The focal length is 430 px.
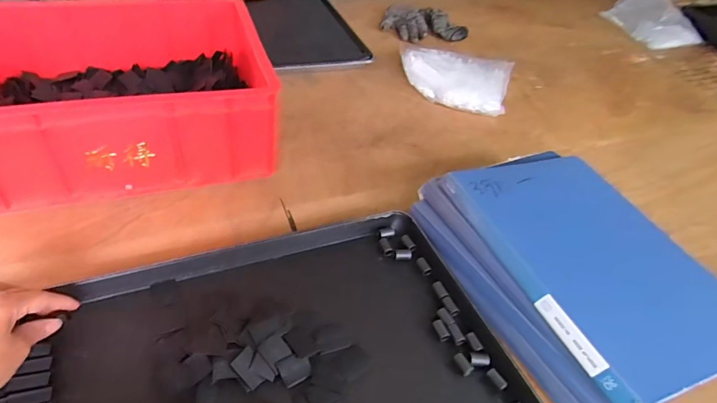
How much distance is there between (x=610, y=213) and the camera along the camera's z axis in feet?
1.80

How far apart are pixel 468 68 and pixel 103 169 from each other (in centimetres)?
68.2

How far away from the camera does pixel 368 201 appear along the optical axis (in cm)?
61.7

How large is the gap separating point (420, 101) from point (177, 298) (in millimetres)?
569

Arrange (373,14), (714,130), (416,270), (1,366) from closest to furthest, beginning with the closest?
1. (1,366)
2. (416,270)
3. (714,130)
4. (373,14)

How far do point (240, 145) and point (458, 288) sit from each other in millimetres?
326

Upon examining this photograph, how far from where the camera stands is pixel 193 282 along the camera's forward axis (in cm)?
47.7

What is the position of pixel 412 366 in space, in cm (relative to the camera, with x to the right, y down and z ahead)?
(5.5, 17.0, 44.3)

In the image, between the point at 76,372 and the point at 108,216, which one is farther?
the point at 108,216

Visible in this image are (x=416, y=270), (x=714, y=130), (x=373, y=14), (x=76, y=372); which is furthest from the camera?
(x=373, y=14)

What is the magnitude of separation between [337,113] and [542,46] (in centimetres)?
60.9

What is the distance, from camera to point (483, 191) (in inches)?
21.57

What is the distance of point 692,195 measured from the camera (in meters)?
0.69

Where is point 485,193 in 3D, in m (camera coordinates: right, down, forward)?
(0.157, -0.010, 0.547)

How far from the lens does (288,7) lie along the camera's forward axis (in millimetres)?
1030

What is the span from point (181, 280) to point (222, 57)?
1.397ft

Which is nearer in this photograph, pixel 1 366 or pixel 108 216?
pixel 1 366

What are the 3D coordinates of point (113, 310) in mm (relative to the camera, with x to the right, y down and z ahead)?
(-256, 114, 426)

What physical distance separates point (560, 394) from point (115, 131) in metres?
0.55

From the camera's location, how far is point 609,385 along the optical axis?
0.39 m

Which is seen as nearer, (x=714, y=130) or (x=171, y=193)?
(x=171, y=193)

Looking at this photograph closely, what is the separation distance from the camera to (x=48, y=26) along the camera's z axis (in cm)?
60.4

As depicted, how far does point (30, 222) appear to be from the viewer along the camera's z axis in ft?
1.61
